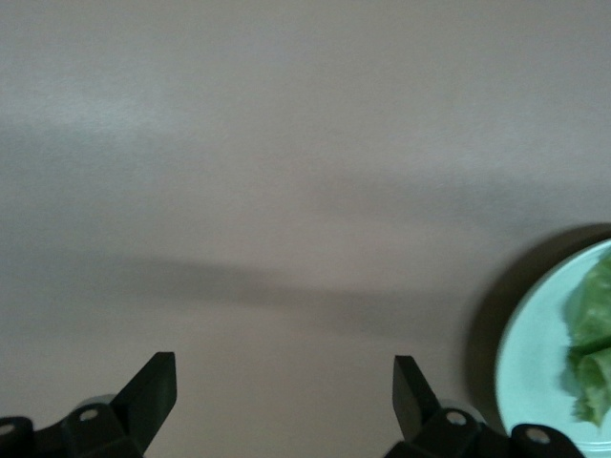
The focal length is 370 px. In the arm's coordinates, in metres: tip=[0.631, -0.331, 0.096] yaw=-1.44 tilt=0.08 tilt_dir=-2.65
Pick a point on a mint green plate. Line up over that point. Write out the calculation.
Mint green plate: pixel (533, 395)
Where the gripper would land: (289, 298)
Error right in the image ~ 0.176 m
Error up in the image ~ -0.077 m
Image right, in the arm's axes = (cos(yaw), sin(yaw)) = (cos(-1.44), sin(-1.44)) = (0.130, -0.991)
Image up, in the arm's axes = (-sin(yaw), cos(yaw)) = (0.991, 0.130)
Move = error right * image right + error up * image up = 0.176 * (0.130, -0.991) + (-0.077) * (0.991, 0.130) = (-0.053, -0.184) m
Target = tip + move = (0.631, -0.331) + (-0.053, -0.184) = (0.578, -0.515) m
Length of the move = sqrt((-0.053)**2 + (-0.184)**2) = 0.191 m
Already lined up (within 0.02 m)? 0.191 >= 0.02, so no
